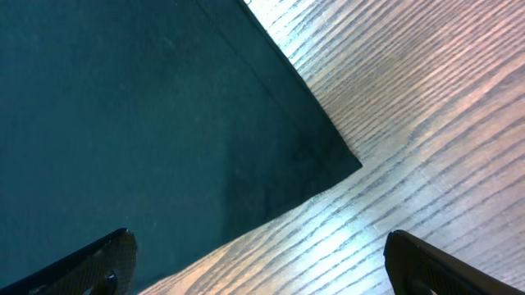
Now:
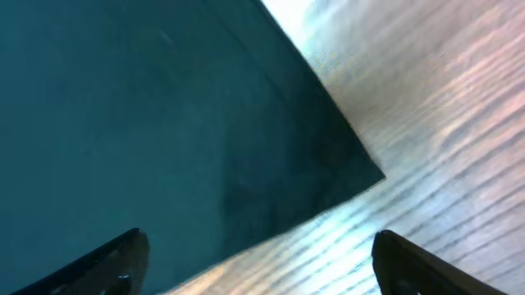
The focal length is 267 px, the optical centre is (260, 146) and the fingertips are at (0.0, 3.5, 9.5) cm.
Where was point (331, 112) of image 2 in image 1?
[315, 110]
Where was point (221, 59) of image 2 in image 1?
[218, 62]
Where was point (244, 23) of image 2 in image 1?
[239, 33]
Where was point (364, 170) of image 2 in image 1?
[344, 161]
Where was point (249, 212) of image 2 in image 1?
[245, 200]
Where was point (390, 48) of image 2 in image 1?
[363, 57]
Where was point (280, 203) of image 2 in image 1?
[273, 191]
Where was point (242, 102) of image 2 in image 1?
[237, 100]
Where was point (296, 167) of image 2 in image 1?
[286, 158]
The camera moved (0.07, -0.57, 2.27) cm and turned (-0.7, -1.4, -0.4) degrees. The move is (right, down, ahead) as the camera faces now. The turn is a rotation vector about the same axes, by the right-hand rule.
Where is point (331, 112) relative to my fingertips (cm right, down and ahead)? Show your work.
Same point in image 1: (315, 110)
Lens distortion: small
Corrected for the turn = (315, 110) rotated by (0.7, 1.4, 0.4) degrees = (322, 107)
Shift in x = 322 - 331 = -9 px, too small to triangulate
Depth ~ 14.3 cm
Right of the camera = (x - centre x) * depth / focal length = (331 - 260) * 14.3 / 267 = 3.8 cm
Down from the camera = (y - centre y) * depth / focal length = (112 - 146) * 14.3 / 267 = -1.8 cm
Offset = (right, down, depth) - fingertips = (3.8, -1.8, 14.3) - (0.0, 3.5, 9.5) = (3.8, -5.3, 4.8) cm
Would the fingertips close on that exact spot? no
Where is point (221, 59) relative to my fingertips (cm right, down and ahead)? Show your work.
Same point in image 1: (218, 62)
Lens distortion: small
Corrected for the turn = (218, 62) rotated by (0.7, 1.4, 0.4) degrees = (225, 58)
Shift in x = 225 - 221 = 4 px, too small to triangulate
Depth ~ 14.6 cm
Right of the camera = (x - centre x) * depth / focal length = (221 - 260) * 14.6 / 267 = -2.1 cm
Down from the camera = (y - centre y) * depth / focal length = (59 - 146) * 14.6 / 267 = -4.8 cm
Offset = (right, down, depth) - fingertips = (-2.1, -4.8, 14.6) - (0.0, 3.5, 9.5) = (-2.1, -8.3, 5.1) cm
Would the fingertips close on that exact spot? no
